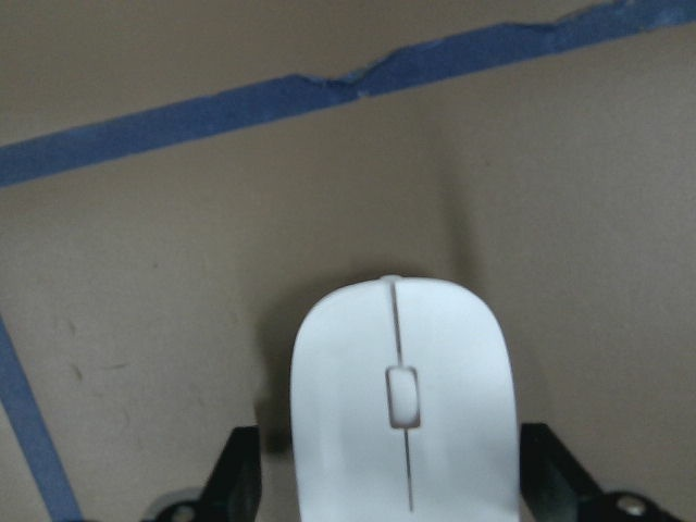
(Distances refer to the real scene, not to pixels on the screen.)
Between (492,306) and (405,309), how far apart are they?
32 mm

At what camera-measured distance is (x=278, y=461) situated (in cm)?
15.3

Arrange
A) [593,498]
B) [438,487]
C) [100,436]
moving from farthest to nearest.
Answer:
1. [100,436]
2. [438,487]
3. [593,498]

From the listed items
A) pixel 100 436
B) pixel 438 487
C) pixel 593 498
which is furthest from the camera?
pixel 100 436

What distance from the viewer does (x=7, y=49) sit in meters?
0.126

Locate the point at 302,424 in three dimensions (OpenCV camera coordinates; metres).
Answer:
(-0.013, 0.042, 0.127)

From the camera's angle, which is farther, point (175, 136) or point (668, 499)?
point (668, 499)

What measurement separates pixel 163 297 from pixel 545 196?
0.109 metres

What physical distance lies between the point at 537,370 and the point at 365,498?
0.062 metres

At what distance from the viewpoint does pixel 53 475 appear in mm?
153

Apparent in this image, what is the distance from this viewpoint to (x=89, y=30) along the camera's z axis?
125 millimetres

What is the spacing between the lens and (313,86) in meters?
0.129

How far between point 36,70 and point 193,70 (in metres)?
0.040

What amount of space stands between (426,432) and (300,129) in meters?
0.083

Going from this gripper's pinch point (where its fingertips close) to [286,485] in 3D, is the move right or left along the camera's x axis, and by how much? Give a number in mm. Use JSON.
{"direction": "left", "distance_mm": 32}

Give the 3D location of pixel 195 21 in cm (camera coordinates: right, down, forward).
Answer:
(-4.0, -5.9, 12.5)

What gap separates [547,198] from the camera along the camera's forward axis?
13.6 cm

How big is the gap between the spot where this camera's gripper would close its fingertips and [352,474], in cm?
3.5

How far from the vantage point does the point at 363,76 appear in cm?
12.9

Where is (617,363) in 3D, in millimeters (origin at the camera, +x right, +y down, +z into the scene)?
(77, 31, 148)

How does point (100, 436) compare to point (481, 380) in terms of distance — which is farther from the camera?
point (100, 436)

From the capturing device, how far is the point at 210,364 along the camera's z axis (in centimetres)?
14.6

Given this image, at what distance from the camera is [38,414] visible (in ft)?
0.488

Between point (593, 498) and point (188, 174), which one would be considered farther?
point (188, 174)

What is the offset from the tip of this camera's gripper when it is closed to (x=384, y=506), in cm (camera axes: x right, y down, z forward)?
(-0.3, 0.3, -3.2)

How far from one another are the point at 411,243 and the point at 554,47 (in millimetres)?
62
